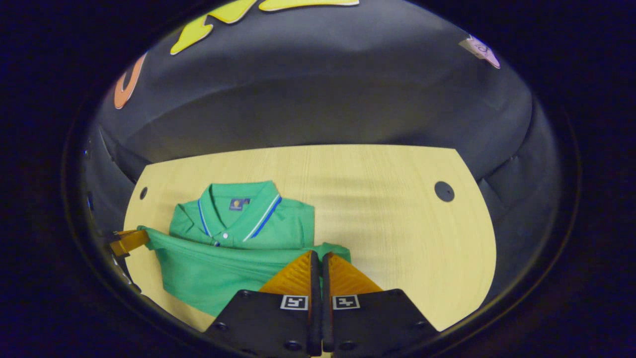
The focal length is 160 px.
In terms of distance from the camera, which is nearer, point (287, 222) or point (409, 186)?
point (287, 222)

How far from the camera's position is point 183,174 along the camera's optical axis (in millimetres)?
315

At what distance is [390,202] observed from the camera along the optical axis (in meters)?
0.256

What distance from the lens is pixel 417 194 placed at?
0.861 feet

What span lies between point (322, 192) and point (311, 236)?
0.091m

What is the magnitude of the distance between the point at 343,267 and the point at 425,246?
0.608 feet

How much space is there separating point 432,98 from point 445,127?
10.6 centimetres

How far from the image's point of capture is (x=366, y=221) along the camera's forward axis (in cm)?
23.8

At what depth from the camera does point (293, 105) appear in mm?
250

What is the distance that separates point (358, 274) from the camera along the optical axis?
94mm

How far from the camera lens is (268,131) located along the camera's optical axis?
30.7 cm

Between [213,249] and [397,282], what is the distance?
278 millimetres

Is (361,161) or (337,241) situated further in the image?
(361,161)

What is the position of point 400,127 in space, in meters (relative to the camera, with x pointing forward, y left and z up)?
(0.295, -0.179, 0.139)

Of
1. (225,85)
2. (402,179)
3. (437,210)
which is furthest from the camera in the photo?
(402,179)

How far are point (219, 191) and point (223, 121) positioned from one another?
0.164 meters

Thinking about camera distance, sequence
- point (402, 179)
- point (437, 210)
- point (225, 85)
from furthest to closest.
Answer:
point (402, 179)
point (437, 210)
point (225, 85)

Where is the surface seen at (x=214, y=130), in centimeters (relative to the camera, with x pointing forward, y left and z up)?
(28.1, 23.3, 13.4)

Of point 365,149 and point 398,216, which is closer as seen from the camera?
point 398,216

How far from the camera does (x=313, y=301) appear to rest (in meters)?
0.064

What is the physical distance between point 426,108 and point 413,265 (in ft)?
1.085

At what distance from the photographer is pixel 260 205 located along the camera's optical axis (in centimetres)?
25.7

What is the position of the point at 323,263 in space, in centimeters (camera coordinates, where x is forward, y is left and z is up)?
(11.6, -0.4, -7.5)
